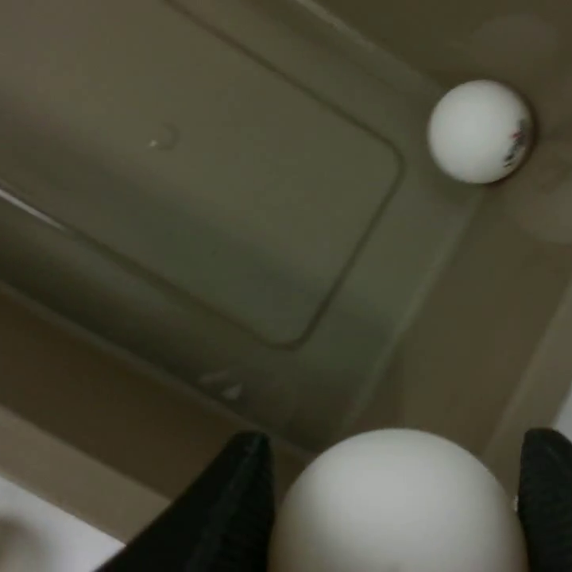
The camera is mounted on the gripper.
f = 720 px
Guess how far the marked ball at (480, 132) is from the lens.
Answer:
~26.7 cm.
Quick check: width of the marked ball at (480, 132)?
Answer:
~4.0 cm.
